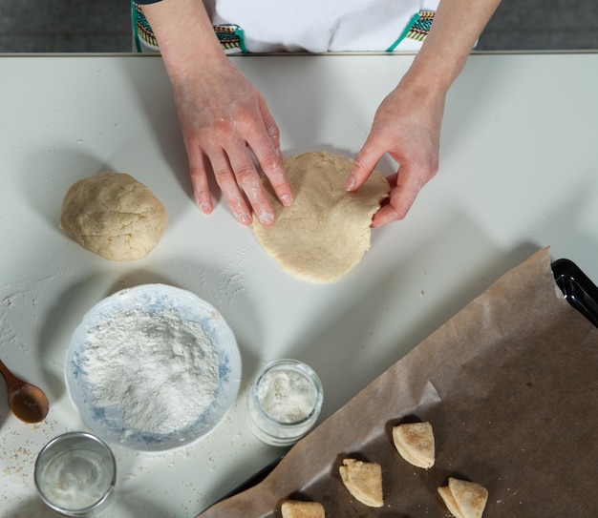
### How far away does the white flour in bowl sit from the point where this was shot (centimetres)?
106.6 centimetres

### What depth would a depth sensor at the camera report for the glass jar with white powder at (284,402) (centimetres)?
105.6 centimetres

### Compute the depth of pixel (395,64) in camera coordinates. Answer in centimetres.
132.1 centimetres

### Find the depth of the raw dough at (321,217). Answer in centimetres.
118.7 centimetres

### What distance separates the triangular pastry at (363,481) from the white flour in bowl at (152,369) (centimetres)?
26.4 centimetres

